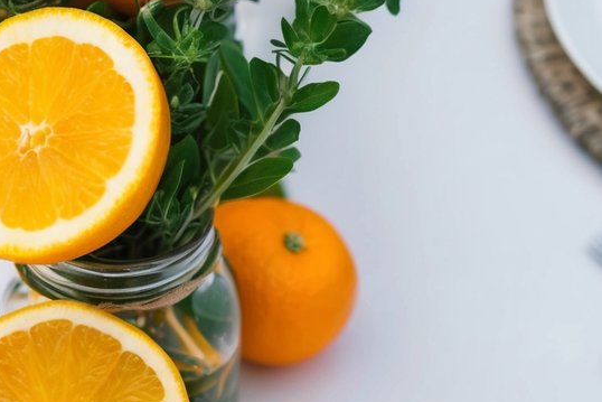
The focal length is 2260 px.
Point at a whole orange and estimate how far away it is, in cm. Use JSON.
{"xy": [287, 277], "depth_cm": 69.1}
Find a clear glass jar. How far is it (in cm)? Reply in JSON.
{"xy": [173, 324], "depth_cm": 65.9}
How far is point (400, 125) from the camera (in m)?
0.80
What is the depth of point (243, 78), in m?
0.62
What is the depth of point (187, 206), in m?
0.62
